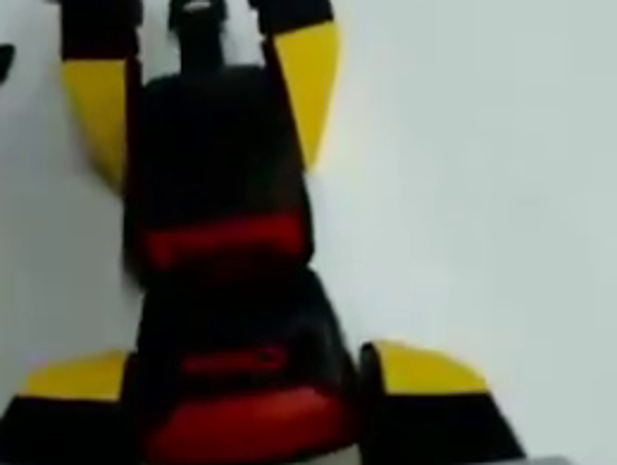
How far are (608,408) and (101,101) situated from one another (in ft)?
0.591

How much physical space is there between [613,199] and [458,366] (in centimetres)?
11.5

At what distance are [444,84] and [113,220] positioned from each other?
140 mm

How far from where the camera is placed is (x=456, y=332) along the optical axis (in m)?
0.142

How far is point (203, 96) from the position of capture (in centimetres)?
15.1

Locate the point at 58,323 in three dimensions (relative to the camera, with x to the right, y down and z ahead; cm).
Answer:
(-7.3, 3.0, 13.6)

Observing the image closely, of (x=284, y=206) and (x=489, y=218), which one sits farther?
(x=489, y=218)

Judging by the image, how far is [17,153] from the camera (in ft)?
0.561

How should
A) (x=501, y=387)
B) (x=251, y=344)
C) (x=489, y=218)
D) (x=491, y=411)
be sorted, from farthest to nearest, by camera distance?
1. (x=489, y=218)
2. (x=501, y=387)
3. (x=251, y=344)
4. (x=491, y=411)

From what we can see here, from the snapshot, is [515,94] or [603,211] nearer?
[603,211]

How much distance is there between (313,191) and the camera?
167mm

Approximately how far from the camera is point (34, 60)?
0.663ft

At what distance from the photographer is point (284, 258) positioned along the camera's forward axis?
13.1 centimetres

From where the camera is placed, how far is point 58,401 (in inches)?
3.15

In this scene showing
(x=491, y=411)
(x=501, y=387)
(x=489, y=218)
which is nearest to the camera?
(x=491, y=411)

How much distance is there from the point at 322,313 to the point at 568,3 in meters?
0.239

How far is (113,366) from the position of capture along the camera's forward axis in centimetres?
9.6

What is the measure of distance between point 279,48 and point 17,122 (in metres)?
0.119

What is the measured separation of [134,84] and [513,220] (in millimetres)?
132

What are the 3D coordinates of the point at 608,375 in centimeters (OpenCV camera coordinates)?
(9.3, 4.8, 13.3)

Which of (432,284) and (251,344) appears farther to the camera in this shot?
(432,284)

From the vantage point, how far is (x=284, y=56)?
0.469 ft

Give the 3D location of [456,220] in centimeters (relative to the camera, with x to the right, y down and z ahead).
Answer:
(4.9, -0.3, 16.3)
